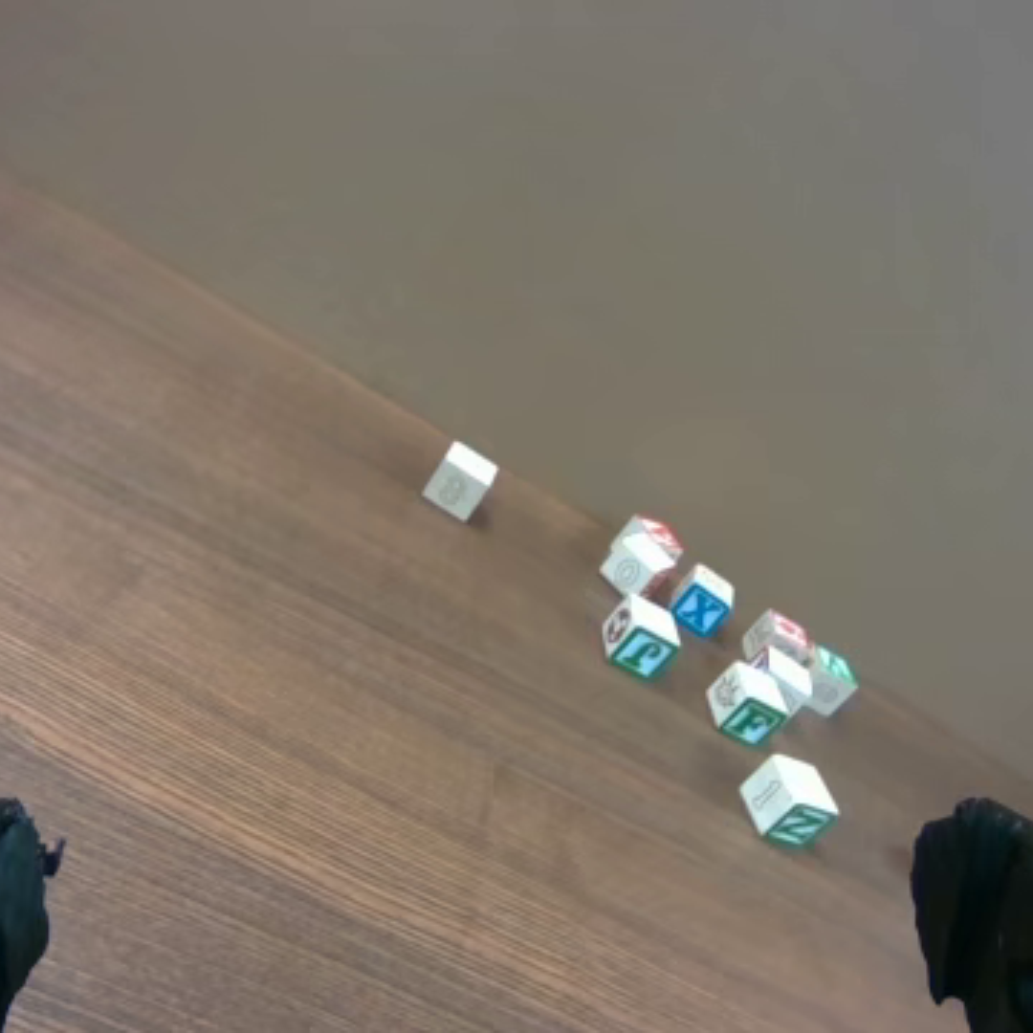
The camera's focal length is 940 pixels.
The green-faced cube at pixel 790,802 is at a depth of 18 in.
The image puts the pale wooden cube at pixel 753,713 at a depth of 20 in.
